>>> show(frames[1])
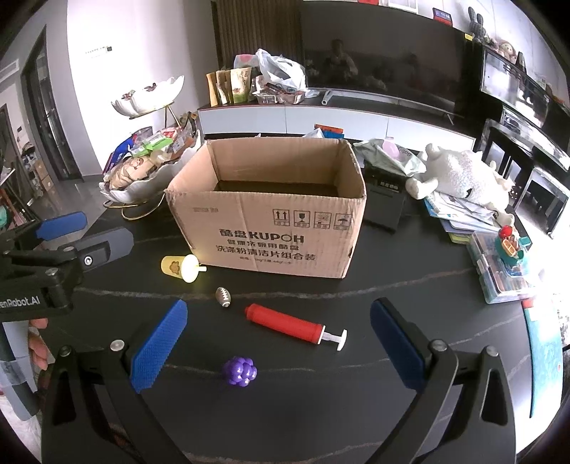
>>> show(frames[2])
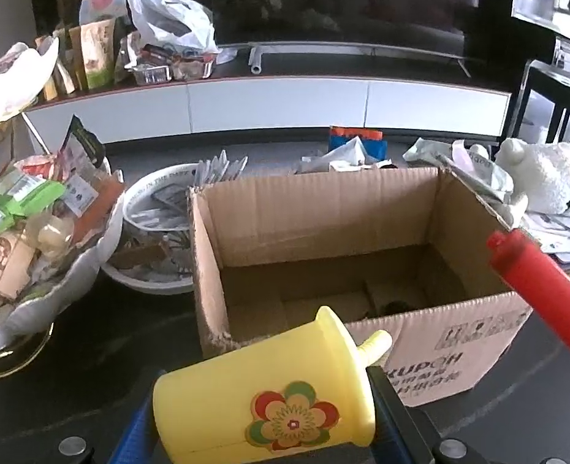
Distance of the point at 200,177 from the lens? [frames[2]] Approx. 46.5 centimeters.
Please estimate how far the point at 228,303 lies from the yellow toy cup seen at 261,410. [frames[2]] Approx. 27.8 centimeters.
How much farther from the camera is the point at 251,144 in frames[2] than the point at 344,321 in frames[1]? 122.6 centimeters.
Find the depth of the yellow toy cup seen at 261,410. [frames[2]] Approx. 8.5 centimeters.
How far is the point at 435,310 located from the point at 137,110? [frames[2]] Approx. 131.3 centimeters.
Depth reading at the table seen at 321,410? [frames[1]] Approx. 18.7 centimeters.
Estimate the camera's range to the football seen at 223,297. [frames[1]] Approx. 28.5 centimeters.
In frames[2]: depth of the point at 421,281 Approx. 37.4 centimeters.
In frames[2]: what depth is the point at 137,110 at Approx. 125.1 centimeters.
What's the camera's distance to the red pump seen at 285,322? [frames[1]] Approx. 25.2 centimeters.
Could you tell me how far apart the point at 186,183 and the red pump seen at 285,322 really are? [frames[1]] Approx. 22.9 centimeters.
